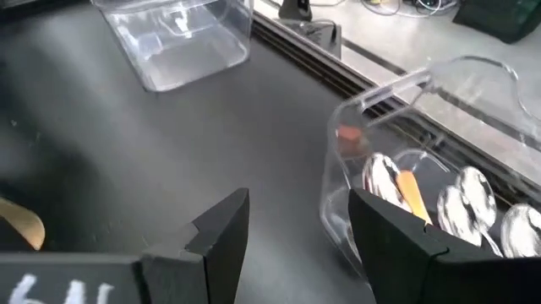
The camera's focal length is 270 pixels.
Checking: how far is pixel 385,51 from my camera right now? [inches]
73 inches, roughly.

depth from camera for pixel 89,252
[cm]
22 centimeters.

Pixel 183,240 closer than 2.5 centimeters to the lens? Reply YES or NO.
NO

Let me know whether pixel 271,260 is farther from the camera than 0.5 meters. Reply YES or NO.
NO

